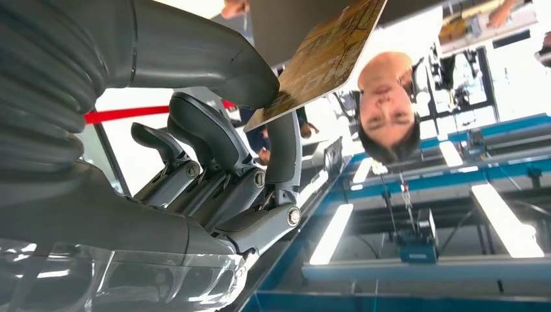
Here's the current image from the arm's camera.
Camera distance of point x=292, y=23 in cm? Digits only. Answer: 28.5
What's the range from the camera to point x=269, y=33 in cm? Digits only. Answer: 29.8
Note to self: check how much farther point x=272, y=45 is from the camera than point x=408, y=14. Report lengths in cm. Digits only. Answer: 6.3
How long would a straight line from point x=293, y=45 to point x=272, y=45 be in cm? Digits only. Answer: 2.5
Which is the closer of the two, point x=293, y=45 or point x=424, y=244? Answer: point x=293, y=45
